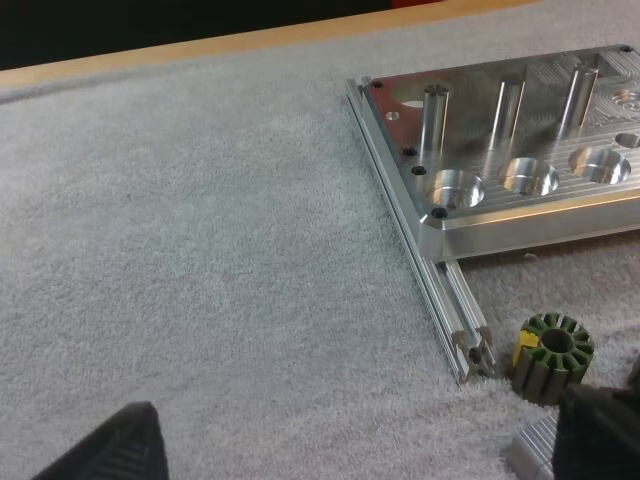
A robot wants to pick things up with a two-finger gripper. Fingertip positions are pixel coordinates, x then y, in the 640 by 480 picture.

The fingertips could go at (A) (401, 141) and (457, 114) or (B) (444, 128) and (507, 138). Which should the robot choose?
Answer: A

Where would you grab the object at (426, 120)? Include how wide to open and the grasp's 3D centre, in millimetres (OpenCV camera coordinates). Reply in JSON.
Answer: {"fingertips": [[405, 128], [459, 129]], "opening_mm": 38, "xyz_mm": [70, -86, 429]}

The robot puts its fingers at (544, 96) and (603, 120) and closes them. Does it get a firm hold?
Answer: Yes

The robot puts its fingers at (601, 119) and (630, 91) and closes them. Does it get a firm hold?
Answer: No

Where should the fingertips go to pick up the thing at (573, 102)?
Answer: [[547, 99], [602, 115]]

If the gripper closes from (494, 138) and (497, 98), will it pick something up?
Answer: Yes

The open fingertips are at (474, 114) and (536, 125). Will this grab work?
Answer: Yes

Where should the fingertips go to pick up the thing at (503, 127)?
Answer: [[479, 115], [531, 122]]

